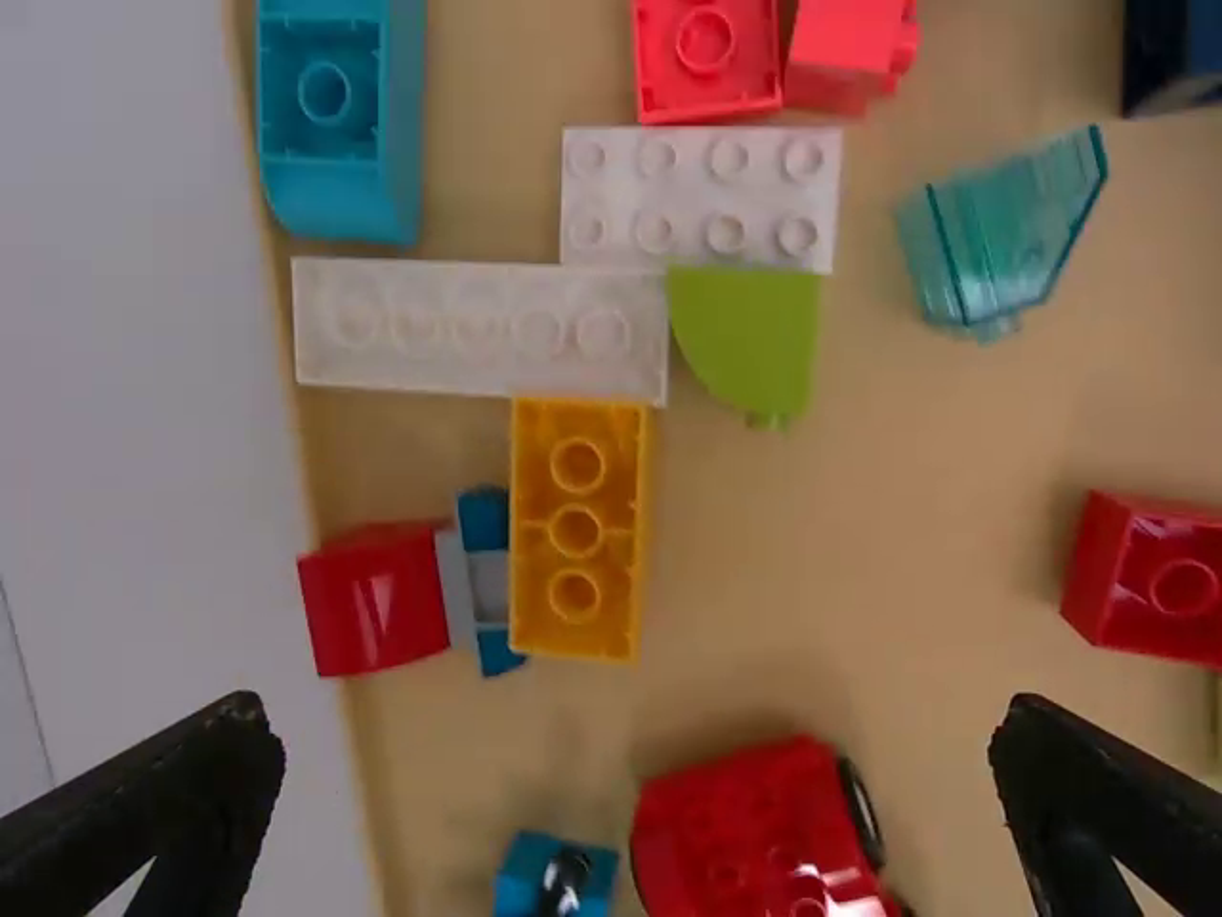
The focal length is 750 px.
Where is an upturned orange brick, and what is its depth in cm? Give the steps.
Position in the image: (579, 530)
Opposite edges: (569, 656), (582, 402)
Size in pixels = sqrt((582 - 569)**2 + (656 - 402)**2) = 254 px
True size ~ 6.3 cm
Depth = focal length * true size / size in pixels = 750 * 6.3 / 254 = 18.6 cm
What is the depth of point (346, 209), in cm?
17.8
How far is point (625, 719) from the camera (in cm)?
21.5
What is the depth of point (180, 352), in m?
0.215
